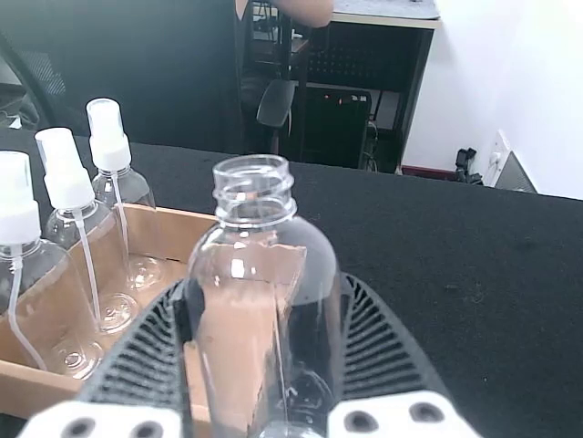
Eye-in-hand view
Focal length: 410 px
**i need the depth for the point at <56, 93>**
Approx. 0.793 m.

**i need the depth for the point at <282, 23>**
Approx. 1.115 m.

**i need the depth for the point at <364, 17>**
Approx. 1.420 m.

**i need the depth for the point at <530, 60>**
Approx. 1.219 m.

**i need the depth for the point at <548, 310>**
Approx. 0.315 m.

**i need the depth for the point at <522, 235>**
Approx. 0.387 m.

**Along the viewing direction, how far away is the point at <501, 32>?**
Approx. 1.394 m.

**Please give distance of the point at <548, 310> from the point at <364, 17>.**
Approx. 1.335 m.

